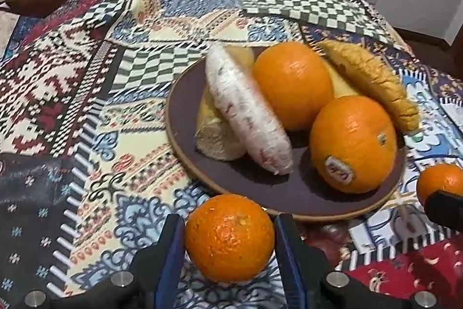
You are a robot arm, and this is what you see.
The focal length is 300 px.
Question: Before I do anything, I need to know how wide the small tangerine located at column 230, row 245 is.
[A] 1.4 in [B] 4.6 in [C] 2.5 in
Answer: [A]

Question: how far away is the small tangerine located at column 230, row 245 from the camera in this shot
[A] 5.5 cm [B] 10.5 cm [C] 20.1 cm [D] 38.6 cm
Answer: [B]

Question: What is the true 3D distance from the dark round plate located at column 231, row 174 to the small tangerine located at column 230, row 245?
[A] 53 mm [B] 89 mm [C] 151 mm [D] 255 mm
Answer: [B]

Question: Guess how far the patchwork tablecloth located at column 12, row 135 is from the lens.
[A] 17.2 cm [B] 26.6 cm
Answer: [A]

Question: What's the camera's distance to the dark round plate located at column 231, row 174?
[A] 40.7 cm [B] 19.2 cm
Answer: [B]

